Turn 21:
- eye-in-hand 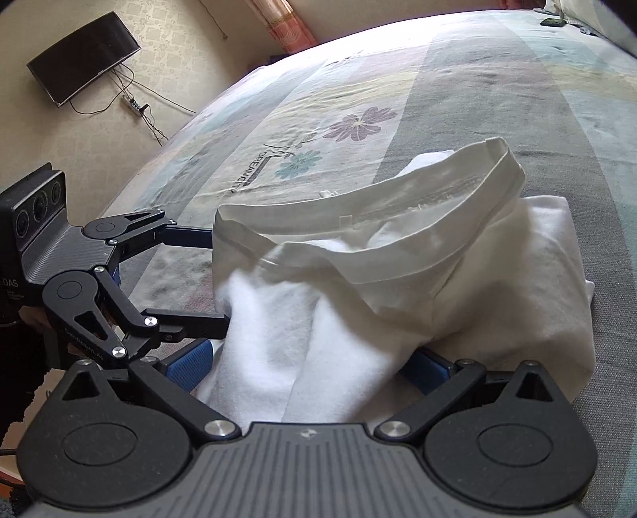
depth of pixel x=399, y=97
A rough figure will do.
38 cm
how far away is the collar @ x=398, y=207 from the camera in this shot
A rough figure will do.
13 cm
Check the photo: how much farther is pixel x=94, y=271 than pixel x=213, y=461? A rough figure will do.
10 cm
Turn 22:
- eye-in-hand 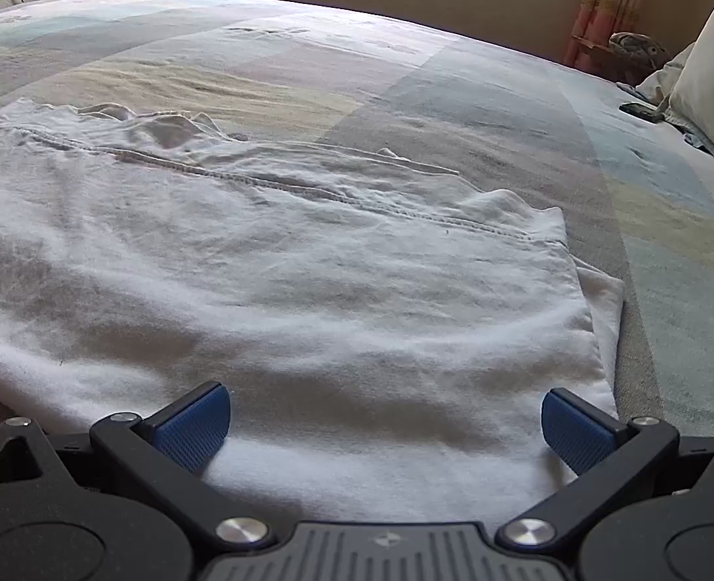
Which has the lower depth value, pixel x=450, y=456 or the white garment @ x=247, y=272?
Pixel x=450, y=456
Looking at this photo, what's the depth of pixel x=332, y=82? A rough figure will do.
50 cm
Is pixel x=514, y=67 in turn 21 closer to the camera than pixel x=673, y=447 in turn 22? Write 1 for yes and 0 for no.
0
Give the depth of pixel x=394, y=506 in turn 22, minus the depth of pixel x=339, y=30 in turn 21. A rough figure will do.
-170 cm
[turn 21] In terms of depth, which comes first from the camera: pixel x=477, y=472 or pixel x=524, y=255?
Pixel x=477, y=472
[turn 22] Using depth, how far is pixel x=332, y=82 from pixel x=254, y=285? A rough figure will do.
37 cm
